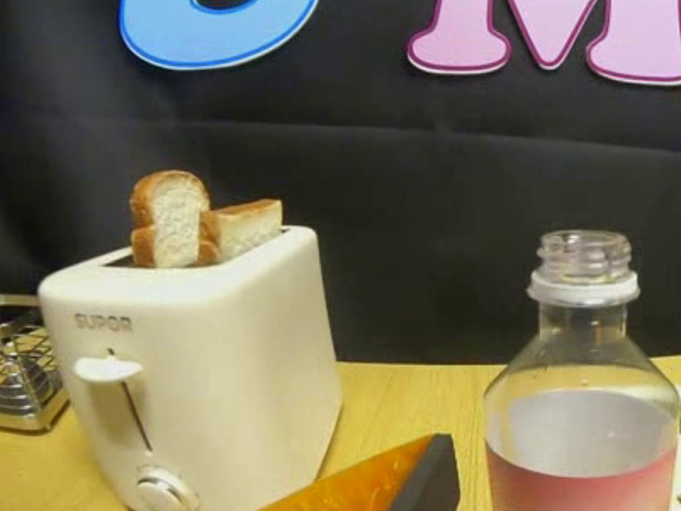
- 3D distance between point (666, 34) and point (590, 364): 577 mm
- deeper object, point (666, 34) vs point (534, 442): point (666, 34)
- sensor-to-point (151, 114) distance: 603 mm
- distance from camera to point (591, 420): 125 mm
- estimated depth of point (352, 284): 605 mm
